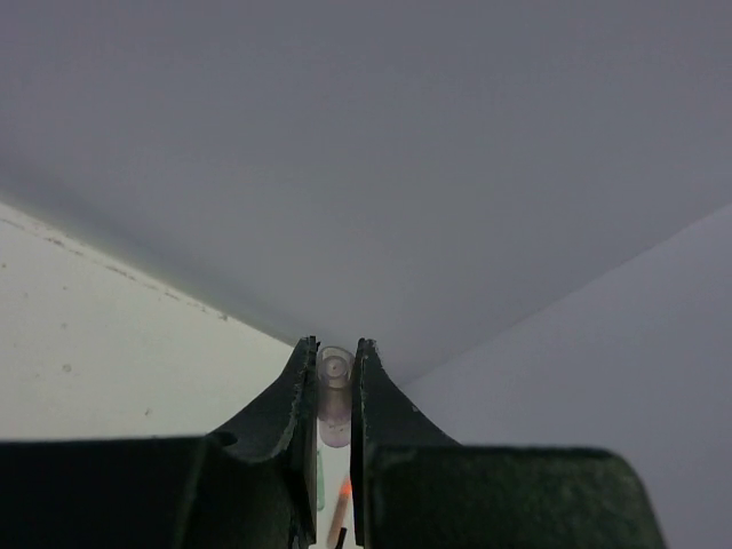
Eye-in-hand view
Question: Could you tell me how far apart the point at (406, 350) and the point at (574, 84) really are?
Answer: I get 0.560 m.

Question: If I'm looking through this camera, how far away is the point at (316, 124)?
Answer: It's about 0.500 m away.

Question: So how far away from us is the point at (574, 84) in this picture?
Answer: It's roughly 0.523 m from the lens.

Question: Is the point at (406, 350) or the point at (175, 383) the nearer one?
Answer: The point at (175, 383), I think.

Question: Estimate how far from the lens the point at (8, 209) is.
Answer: About 0.460 m.

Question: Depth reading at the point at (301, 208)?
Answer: It's about 0.583 m away.

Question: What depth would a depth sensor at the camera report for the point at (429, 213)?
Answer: Roughly 0.636 m from the viewpoint.

